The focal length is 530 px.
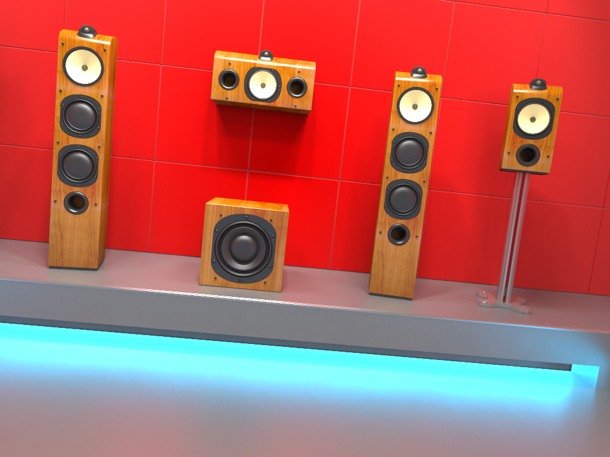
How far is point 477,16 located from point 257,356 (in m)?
2.09

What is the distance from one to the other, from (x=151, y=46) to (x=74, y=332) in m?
1.49

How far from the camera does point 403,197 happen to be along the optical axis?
2.37 meters

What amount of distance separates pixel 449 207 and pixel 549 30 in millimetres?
1082

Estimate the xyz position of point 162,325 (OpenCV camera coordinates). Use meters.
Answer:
(-0.57, 0.39, 2.13)

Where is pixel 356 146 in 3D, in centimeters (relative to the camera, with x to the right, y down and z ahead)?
(28, -44, 286)

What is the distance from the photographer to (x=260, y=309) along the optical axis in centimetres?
214

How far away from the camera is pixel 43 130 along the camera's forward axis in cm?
277

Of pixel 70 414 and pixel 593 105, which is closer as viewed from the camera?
pixel 70 414

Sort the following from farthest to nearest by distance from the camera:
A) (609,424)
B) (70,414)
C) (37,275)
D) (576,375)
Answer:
(576,375) → (37,275) → (609,424) → (70,414)

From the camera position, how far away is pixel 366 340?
2181 millimetres

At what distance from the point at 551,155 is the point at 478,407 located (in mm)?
1151

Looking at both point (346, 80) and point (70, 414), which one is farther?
point (346, 80)

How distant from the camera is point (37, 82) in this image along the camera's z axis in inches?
108

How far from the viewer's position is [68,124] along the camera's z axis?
2.24 meters

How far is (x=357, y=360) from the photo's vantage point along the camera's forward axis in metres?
2.29

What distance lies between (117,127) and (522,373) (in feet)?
7.64

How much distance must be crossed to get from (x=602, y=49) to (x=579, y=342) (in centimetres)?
165

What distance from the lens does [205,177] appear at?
9.32 ft

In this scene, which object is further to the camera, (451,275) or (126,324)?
(451,275)

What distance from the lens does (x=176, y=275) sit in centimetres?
242

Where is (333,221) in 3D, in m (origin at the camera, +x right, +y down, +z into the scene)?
(0.16, -0.04, 2.91)

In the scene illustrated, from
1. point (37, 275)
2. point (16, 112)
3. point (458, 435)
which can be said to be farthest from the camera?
point (16, 112)
